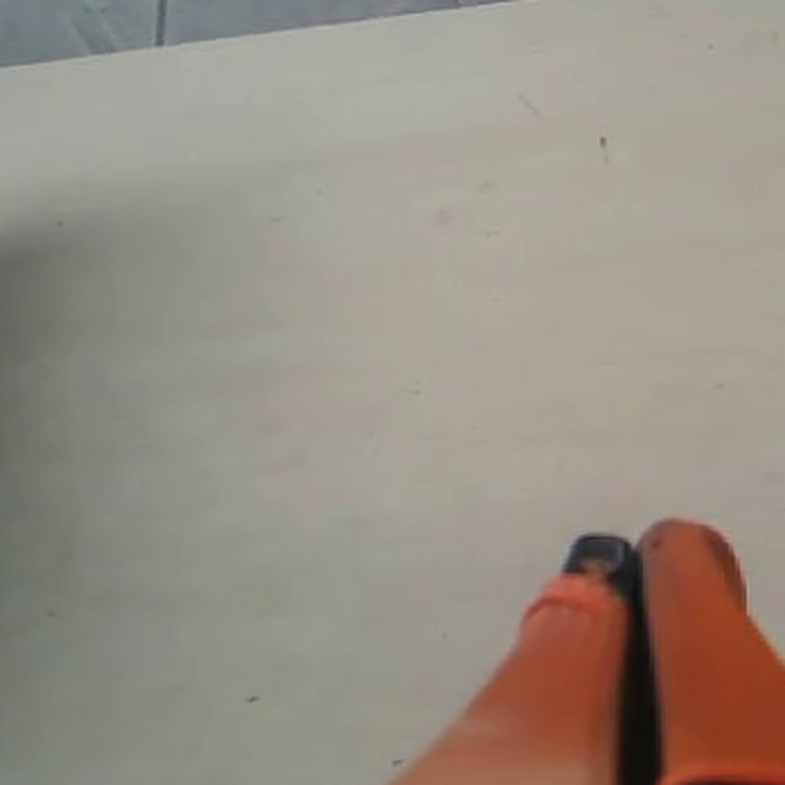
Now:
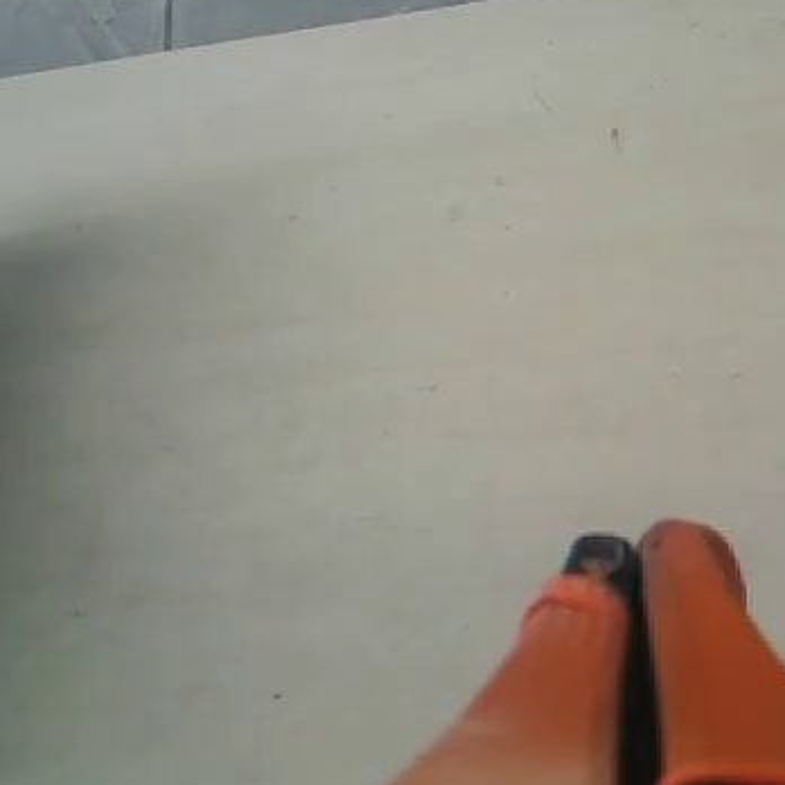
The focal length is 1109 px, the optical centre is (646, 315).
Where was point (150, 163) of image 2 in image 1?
[135, 158]
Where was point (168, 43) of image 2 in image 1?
[160, 36]
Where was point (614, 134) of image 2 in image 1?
[604, 142]
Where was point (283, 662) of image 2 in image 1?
[258, 667]
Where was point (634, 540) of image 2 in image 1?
on the gripper
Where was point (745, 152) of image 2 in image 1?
[734, 164]
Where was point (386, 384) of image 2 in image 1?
[369, 388]
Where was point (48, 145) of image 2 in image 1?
[33, 137]
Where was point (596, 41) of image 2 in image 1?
[588, 48]
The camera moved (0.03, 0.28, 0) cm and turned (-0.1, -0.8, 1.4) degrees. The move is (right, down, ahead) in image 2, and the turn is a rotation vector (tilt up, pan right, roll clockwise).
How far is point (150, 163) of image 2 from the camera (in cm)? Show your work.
In image 1: (135, 158)
Lens distortion: small
Without the rotation = (135, 158) rotated by (0.1, 0.8, -1.4) degrees = (150, 169)
Shift in y = 169 − 163 = 6 px, too small to triangulate
Estimated depth ≈ 57.7 cm
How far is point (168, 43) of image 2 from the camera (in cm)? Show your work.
In image 1: (160, 36)
Lens distortion: small
Without the rotation = (160, 36) rotated by (0.1, 0.8, -1.4) degrees = (172, 47)
Shift in x = 172 − 168 = 4 px, too small to triangulate
Estimated depth ≈ 76.3 cm
